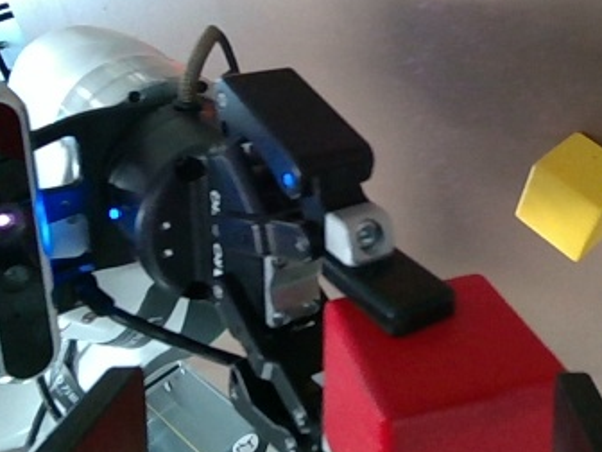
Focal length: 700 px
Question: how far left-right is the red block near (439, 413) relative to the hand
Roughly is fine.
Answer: Roughly 0.02 metres right.

